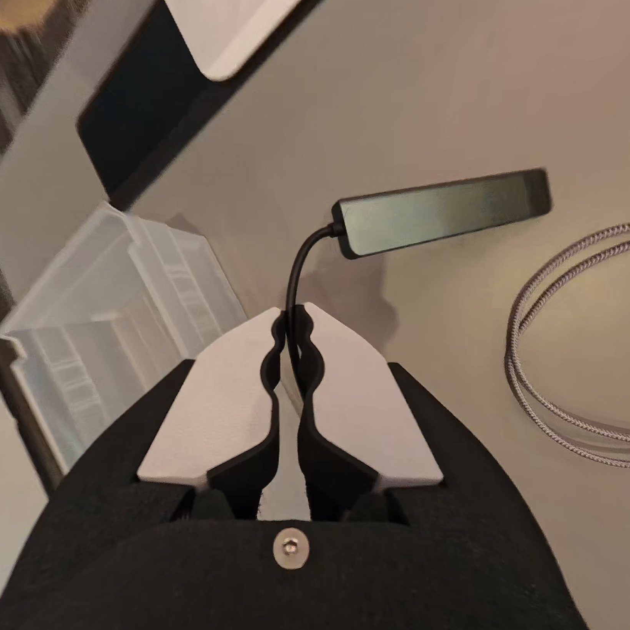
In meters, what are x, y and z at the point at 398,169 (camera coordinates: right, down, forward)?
(0.057, -0.101, 0.229)

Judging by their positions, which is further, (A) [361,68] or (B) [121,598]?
(A) [361,68]

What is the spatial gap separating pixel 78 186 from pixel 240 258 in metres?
0.239

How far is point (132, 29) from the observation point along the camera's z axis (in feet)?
0.967

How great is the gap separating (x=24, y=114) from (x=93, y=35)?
5.957 feet

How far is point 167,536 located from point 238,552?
1.2 cm

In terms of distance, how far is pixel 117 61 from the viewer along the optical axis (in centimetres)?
30.6

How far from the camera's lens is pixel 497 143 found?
0.680 feet

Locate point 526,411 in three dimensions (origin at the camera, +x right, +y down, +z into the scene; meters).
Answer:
(0.143, 0.067, 0.220)

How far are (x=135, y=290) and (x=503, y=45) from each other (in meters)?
0.365

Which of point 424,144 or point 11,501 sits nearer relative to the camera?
point 424,144

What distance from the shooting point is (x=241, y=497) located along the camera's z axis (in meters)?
0.070

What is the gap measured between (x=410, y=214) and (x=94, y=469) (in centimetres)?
15.1

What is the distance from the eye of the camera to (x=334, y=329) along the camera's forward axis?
111 mm

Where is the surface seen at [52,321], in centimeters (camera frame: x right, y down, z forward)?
(-27.1, 0.8, 30.2)

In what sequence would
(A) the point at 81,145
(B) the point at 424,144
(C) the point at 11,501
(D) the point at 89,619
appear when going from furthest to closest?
(C) the point at 11,501 → (A) the point at 81,145 → (B) the point at 424,144 → (D) the point at 89,619

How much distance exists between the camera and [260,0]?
0.800 ft

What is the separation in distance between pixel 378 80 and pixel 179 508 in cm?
26.9

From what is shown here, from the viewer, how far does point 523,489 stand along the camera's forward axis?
0.748ft

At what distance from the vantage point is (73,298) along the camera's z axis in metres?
0.283

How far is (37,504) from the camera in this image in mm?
1842

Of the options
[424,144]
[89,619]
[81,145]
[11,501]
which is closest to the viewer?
[89,619]

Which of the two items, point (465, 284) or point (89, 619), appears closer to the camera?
point (89, 619)
